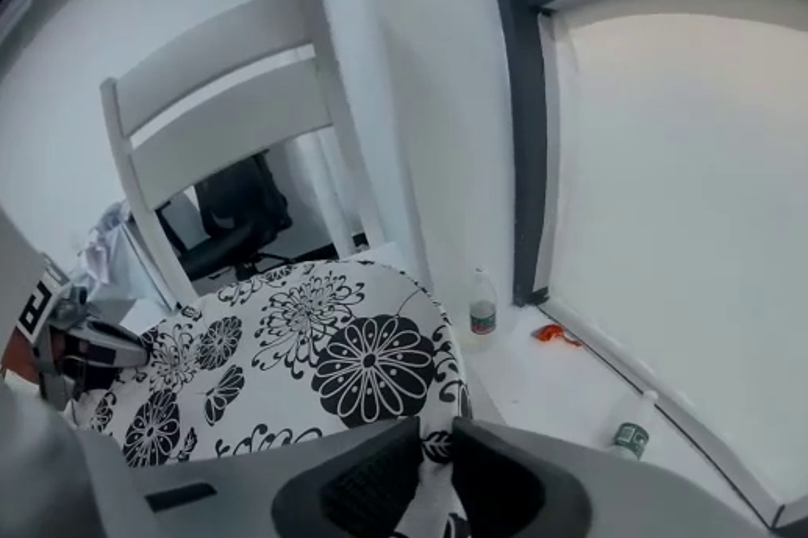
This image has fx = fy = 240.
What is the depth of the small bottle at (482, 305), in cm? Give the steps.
Physical span ≈ 16.1 cm
Edge pixels: (482, 269), (482, 335)
Span in pixels = 335 - 269 = 66 px
Distance = focal length * physical span / span in pixels = 240 * 16.1 / 66 = 58.5 cm
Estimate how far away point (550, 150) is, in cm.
46.2
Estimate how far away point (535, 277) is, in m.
0.649
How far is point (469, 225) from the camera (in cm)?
52.6
